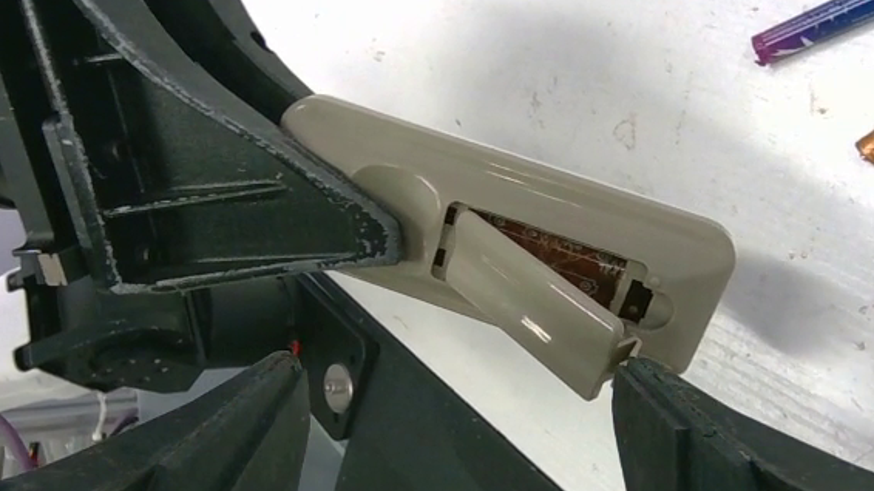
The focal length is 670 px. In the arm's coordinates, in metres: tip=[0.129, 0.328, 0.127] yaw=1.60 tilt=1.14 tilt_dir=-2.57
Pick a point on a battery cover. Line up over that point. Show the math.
Battery cover: at (535, 311)
Where the gripper would land: (547, 358)
Offset right in the picture ≈ -0.003 m
Offset up in the picture ≈ 0.012 m
Picture right, in the arm's axes = (cos(yaw), sin(yaw)) = (cos(1.60), sin(1.60)) = (-0.029, 1.000)
Picture up, in the arm's axes = (-sin(yaw), cos(yaw)) = (-1.000, -0.029)
Move = offset right × picture right + offset up × picture up = -0.003 × (-0.029, 1.000) + 0.012 × (-1.000, -0.029) = (-0.012, -0.003) m
Target = tip + move = (0.129, 0.328) + (-0.012, -0.003) = (0.117, 0.325) m
Length of the move = √((-0.012)² + (-0.003)²) = 0.012 m
Lined up before the move (within 0.02 m)? 0.012 < 0.02, so yes
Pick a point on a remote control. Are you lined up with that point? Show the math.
Remote control: at (365, 164)
Where the gripper would land: (547, 358)
Offset right in the picture ≈ -0.043 m
Offset up in the picture ≈ 0.052 m
Picture right, in the arm's axes = (cos(yaw), sin(yaw)) = (cos(1.60), sin(1.60)) = (-0.029, 1.000)
Picture up, in the arm's axes = (-sin(yaw), cos(yaw)) = (-1.000, -0.029)
Move = offset right × picture right + offset up × picture up = -0.043 × (-0.029, 1.000) + 0.052 × (-1.000, -0.029) = (-0.051, -0.045) m
Target = tip + move = (0.129, 0.328) + (-0.051, -0.045) = (0.078, 0.283) m
Length of the move = √((-0.051)² + (-0.045)²) = 0.068 m
Lined up (within 0.02 m)? 0.068 ≥ 0.02, so no
